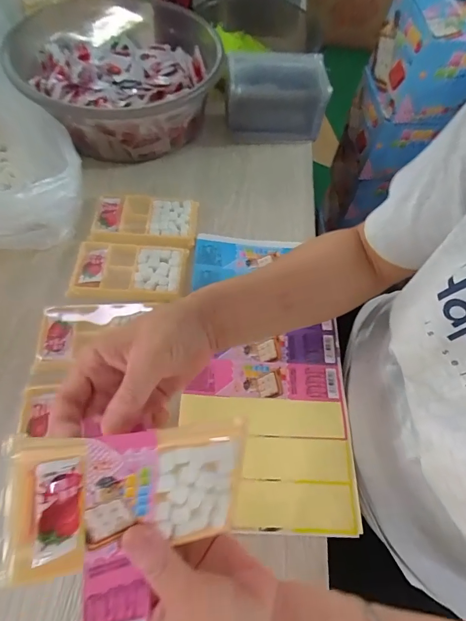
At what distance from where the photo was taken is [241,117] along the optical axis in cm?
54.2

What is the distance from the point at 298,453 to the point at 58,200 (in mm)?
393

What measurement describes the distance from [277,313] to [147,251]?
21.8 cm

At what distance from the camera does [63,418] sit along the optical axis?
0.753ft

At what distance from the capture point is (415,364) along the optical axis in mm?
271

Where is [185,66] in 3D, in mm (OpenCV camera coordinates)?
(-74, -382, 572)

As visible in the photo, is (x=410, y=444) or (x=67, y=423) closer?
(x=67, y=423)

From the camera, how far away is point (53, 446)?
0.625ft

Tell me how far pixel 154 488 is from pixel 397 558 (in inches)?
11.31

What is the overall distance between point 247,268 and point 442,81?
1.528 feet

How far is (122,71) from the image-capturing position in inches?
22.85

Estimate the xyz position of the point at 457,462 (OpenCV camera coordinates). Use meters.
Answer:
(0.141, 0.096, 0.230)

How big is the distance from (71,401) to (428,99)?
27.91 inches

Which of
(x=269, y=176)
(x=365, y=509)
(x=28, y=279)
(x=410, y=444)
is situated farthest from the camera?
(x=269, y=176)

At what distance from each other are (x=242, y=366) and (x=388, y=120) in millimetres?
547

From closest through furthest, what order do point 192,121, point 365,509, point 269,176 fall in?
point 365,509
point 192,121
point 269,176

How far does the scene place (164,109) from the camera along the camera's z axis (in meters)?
0.460

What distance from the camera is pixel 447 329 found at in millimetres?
245

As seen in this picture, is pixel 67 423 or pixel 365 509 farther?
pixel 365 509

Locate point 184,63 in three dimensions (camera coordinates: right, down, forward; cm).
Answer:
(-7.6, -38.8, 57.3)

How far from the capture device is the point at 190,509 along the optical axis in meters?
0.223

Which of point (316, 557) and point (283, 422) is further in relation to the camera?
point (283, 422)

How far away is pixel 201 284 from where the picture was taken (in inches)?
17.79
